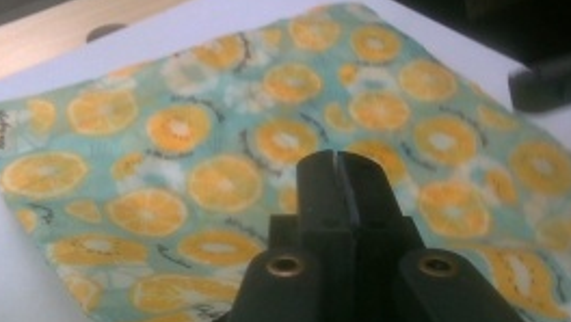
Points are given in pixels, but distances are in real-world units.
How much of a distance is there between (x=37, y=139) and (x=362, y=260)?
30.9 centimetres

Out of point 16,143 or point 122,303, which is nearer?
point 122,303

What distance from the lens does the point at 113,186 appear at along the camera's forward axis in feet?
1.021

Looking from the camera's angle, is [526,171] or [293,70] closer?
[526,171]

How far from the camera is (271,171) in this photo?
328mm

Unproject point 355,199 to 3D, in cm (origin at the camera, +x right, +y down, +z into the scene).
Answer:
(1.3, 0.7, 9.0)

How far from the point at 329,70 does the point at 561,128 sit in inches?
7.86

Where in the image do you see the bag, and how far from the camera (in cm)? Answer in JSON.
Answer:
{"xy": [264, 143], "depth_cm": 34.6}

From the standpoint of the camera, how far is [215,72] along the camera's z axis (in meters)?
0.395

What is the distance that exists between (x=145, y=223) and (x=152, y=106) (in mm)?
106

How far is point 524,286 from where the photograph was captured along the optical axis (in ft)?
0.909

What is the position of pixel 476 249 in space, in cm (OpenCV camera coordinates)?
(12.0, 5.6, 29.4)

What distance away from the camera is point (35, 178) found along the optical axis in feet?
1.007

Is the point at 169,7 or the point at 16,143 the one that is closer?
the point at 16,143

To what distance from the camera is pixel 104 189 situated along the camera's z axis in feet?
1.013

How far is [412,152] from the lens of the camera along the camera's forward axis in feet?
1.153

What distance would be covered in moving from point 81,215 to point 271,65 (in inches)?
7.83

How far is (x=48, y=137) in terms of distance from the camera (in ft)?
1.079
